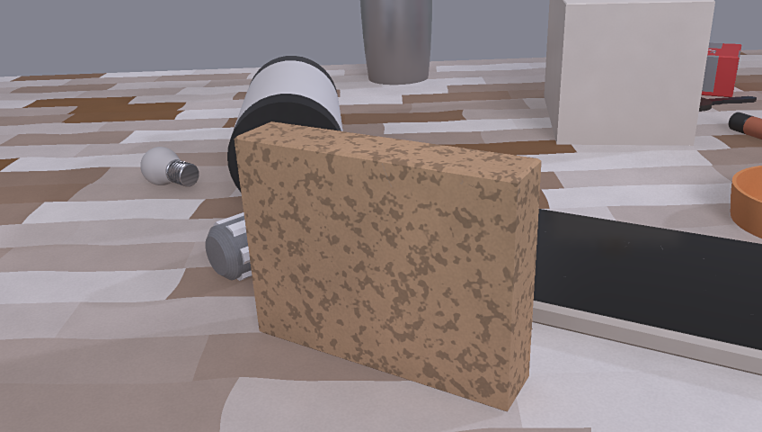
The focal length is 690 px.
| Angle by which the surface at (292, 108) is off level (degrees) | 90 |
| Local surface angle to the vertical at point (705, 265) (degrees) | 90 |
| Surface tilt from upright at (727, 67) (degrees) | 0 |
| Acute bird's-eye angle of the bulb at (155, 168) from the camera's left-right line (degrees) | 40 |
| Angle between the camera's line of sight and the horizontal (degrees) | 24 |
